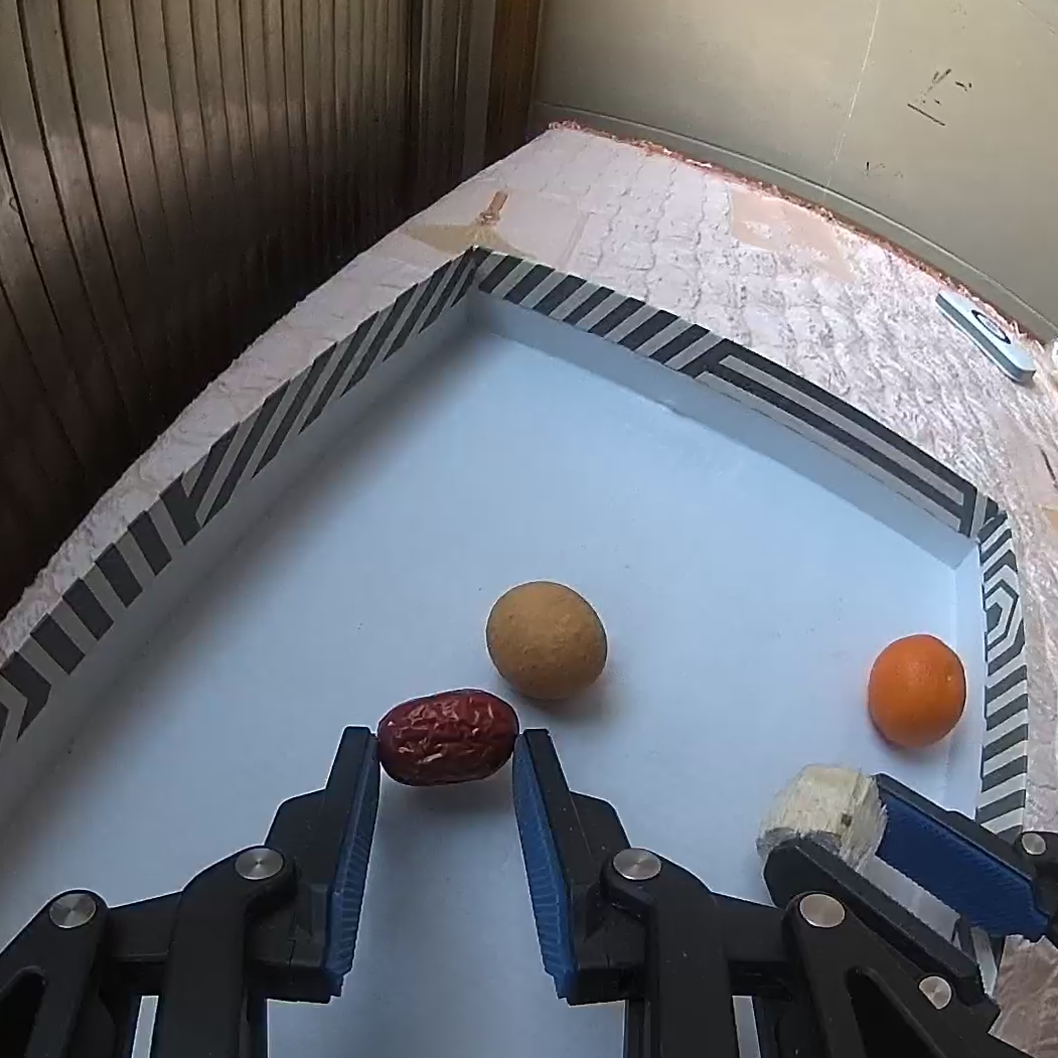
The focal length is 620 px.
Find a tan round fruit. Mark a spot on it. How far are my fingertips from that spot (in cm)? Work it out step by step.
Where the fingertips would meet: at (441, 764), depth ~ 13.1 cm
Tan round fruit: at (543, 632), depth ~ 13.2 cm
Forward = object depth - fingertip depth = 13.2 - 13.1 = 0.1 cm
Right of the fingertips ~ 2.2 cm
Down from the fingertips ~ -2.8 cm
Distance = sqrt(forward**2 + right**2 + down**2) = sqrt(0.1**2 + 2.2**2 + (-2.8)**2) = 3.6 cm
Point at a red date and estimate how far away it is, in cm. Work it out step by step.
Location: (448, 737)
Opposite edges: (442, 693), (454, 783)
Span in pixels = sqrt((454 - 442)**2 + (783 - 693)**2) = 91 px
Physical span ~ 1.9 cm
Depth = focal length * physical span / span in pixels = 620 * 1.9 / 91 = 12.9 cm
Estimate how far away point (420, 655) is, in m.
0.153
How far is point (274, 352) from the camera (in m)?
0.227
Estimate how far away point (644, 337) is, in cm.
19.6
